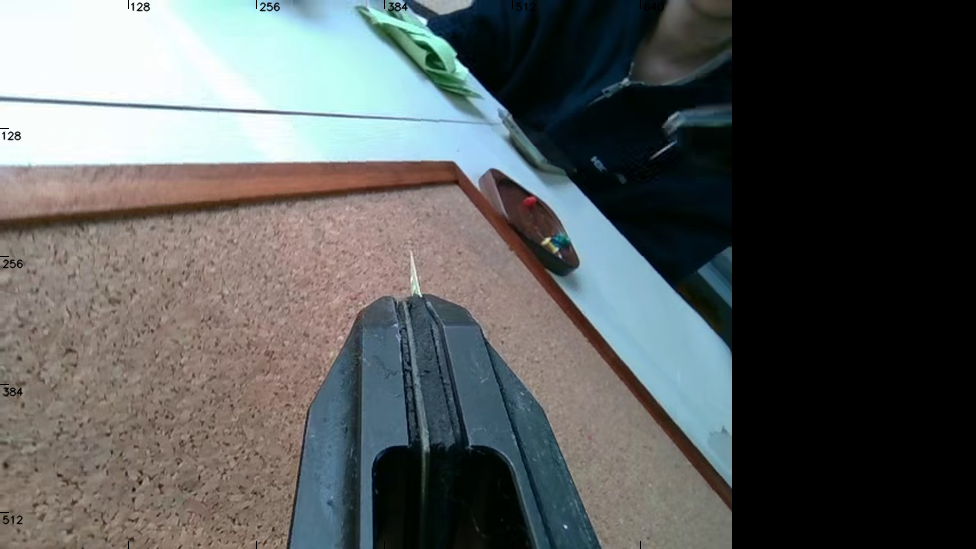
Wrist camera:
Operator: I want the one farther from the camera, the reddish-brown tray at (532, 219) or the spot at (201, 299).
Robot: the reddish-brown tray at (532, 219)
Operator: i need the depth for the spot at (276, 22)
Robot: 13.6 inches
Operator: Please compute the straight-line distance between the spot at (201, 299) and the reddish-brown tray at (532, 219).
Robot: 11.8 inches
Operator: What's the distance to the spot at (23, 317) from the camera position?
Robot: 4.0 inches
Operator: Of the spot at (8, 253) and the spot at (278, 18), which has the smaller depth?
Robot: the spot at (8, 253)
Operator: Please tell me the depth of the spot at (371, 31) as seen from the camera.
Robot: 19.1 inches
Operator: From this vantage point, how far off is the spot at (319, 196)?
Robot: 8.2 inches
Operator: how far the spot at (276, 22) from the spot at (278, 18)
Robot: 0.4 inches
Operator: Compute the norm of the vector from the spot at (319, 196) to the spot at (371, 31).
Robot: 14.2 inches
